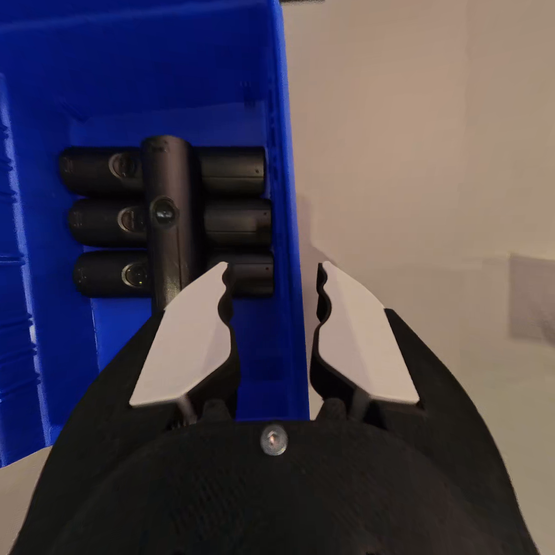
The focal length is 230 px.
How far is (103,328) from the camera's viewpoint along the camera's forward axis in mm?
228

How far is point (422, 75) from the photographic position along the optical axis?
0.208m

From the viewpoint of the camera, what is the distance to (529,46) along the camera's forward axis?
8.02 inches

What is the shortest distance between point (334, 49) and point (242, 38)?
102 millimetres

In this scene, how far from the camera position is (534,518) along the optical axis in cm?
25.0

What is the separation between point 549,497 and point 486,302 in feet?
0.749

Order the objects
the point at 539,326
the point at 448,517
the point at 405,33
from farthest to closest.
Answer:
the point at 539,326 > the point at 405,33 > the point at 448,517

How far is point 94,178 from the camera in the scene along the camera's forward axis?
19.7 cm

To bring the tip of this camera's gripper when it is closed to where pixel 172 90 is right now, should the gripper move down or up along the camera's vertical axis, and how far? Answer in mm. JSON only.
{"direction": "up", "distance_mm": 148}

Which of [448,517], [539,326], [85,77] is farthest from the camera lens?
[539,326]

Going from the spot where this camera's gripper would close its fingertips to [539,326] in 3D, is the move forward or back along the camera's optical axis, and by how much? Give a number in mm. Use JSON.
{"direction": "forward", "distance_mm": 99}

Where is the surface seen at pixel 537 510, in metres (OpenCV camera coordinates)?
(0.280, 0.250, 0.250)

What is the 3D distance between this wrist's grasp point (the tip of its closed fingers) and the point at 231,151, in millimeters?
115

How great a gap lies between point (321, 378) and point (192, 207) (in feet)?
0.526

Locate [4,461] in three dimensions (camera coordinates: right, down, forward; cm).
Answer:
(-18.4, 12.4, 15.7)

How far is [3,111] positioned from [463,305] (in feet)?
1.329

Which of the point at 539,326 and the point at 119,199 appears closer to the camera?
the point at 119,199

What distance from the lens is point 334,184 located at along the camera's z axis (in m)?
0.216

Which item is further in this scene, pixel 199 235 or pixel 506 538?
pixel 199 235

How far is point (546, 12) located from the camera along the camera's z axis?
0.662 feet

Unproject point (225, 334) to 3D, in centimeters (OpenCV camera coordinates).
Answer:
(-1.8, 2.0, 8.2)

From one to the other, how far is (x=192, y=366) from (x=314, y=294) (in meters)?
0.164

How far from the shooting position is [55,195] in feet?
0.650

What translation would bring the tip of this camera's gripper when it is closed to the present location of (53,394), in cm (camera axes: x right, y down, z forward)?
(-18.0, 10.1, 4.3)

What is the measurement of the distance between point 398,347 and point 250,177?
0.169 meters

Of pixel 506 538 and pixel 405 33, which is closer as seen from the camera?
pixel 506 538

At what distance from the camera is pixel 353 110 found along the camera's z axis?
0.211 metres
